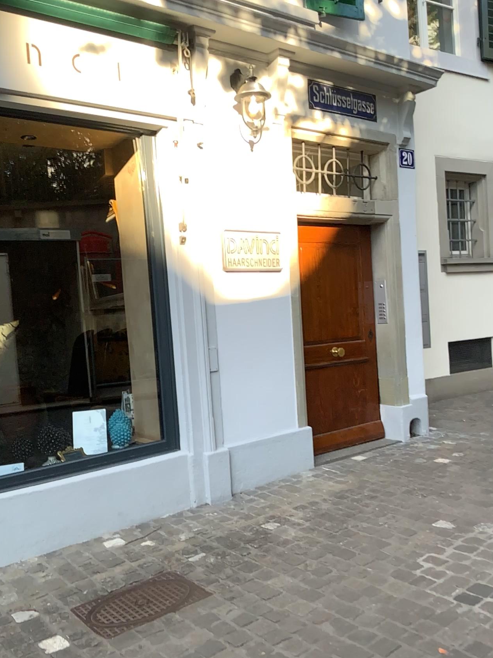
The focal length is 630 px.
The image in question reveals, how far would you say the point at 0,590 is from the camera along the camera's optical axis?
302cm

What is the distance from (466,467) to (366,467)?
75 cm

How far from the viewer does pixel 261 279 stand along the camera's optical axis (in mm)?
4228

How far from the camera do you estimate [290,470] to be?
4.42 m

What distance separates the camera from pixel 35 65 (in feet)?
10.7

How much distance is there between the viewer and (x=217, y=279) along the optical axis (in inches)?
159

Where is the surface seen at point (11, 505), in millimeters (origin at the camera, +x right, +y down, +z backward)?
(-1202, 905, -3192)

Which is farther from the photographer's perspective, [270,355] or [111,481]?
[270,355]

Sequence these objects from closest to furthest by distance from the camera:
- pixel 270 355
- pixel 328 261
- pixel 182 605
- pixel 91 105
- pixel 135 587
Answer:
pixel 182 605, pixel 135 587, pixel 91 105, pixel 270 355, pixel 328 261

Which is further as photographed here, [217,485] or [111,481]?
[217,485]

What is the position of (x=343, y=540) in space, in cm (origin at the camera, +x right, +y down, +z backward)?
(53, 116, -343)

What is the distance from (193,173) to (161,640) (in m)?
2.66

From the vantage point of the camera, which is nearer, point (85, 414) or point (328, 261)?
point (85, 414)

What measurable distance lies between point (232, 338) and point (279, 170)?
1.23 metres

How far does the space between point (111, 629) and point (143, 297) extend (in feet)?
7.53

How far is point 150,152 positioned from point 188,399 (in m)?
1.54

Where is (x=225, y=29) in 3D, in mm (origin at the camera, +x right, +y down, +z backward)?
(-123, -1806, -3808)

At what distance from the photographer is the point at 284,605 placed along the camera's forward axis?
108 inches

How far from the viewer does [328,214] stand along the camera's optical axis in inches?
183

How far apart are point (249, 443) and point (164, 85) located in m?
2.31

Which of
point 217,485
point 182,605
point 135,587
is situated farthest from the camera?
point 217,485

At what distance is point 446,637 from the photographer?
2.41m

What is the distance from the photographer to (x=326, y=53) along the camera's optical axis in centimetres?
447
